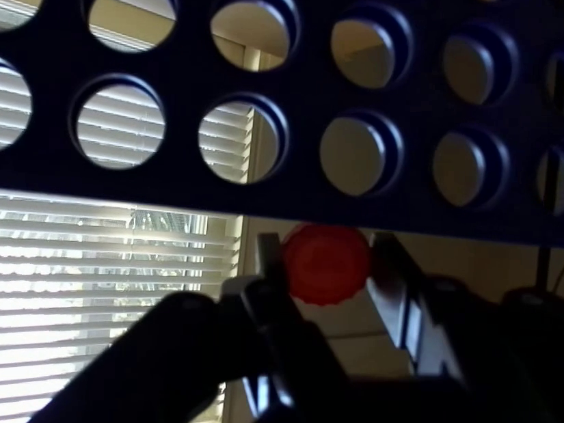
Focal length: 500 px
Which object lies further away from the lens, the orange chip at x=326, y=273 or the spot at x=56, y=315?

The spot at x=56, y=315

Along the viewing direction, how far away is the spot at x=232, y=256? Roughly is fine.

78 centimetres

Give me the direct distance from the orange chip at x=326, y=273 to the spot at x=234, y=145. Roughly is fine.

63 centimetres

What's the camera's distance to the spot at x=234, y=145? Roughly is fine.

76 centimetres

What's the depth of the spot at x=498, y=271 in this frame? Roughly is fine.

116 centimetres

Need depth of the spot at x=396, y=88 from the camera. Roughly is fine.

15 centimetres

